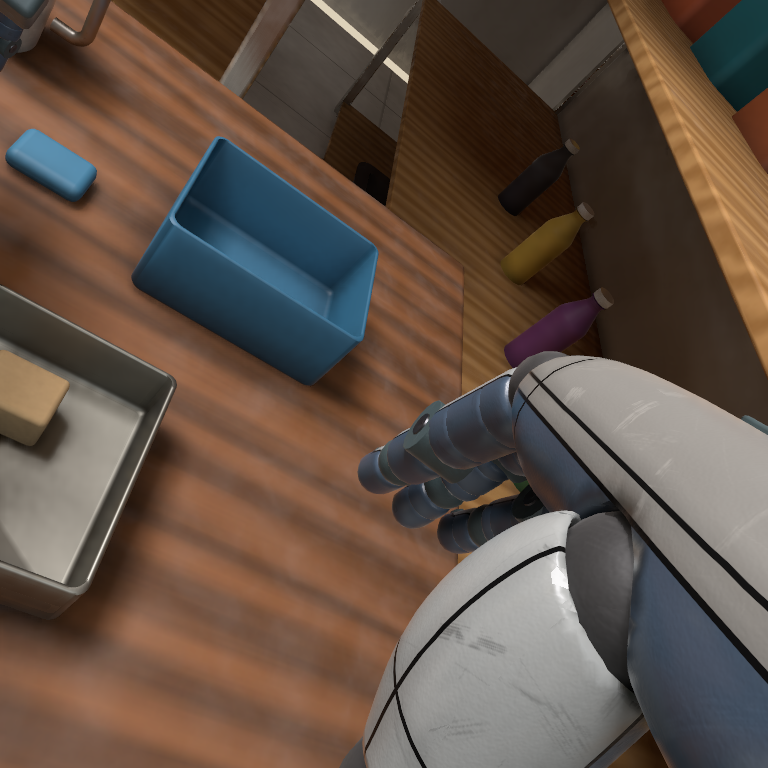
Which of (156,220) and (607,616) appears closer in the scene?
(607,616)

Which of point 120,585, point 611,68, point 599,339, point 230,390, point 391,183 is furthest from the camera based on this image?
point 611,68

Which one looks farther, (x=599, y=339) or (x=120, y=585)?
(x=599, y=339)

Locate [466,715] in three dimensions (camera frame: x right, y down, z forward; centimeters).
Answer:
(1.0, 4.0, 7.9)

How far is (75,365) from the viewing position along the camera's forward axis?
44.6 centimetres

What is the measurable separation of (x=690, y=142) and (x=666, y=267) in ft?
3.523

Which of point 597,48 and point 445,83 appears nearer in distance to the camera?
point 445,83

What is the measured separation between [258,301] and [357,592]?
24.3 cm

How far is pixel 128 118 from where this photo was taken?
2.076ft

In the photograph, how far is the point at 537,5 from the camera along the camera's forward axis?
3131 mm

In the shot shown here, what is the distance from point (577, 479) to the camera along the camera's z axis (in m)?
0.092

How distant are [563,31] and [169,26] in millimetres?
2688

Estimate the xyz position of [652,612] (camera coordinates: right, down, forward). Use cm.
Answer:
(2.8, 2.4, 6.8)

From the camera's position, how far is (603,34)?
2.953 metres

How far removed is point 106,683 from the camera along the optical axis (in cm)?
37.3

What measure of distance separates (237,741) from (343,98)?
2.621 metres

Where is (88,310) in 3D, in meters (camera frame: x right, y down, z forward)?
(-0.221, -0.055, 0.493)

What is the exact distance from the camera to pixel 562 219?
1.448 meters

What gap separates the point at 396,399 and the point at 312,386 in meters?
0.104

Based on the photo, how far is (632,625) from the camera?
0.072 meters

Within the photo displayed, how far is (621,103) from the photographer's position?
2226 mm

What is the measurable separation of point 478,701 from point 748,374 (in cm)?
138.7

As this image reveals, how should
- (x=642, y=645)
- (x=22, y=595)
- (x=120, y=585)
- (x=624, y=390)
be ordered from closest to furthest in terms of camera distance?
(x=642, y=645) < (x=624, y=390) < (x=22, y=595) < (x=120, y=585)
